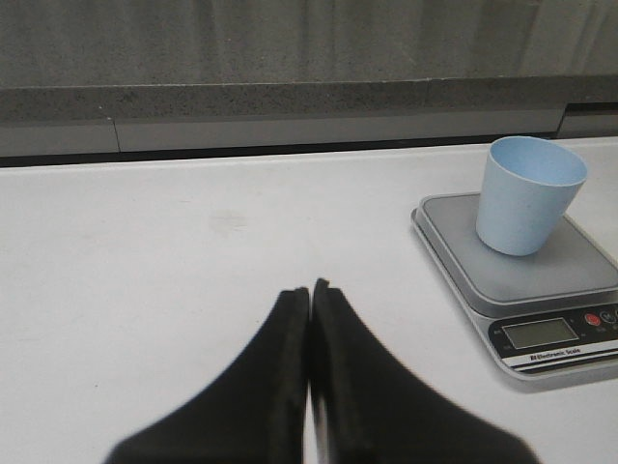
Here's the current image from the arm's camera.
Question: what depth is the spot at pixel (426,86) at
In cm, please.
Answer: 57.9

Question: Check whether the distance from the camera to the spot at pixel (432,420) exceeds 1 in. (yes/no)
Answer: yes

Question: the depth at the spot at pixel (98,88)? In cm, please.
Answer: 51.2

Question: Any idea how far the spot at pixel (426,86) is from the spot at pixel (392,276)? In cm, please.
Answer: 26.3

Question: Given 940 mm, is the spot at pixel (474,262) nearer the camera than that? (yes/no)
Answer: yes

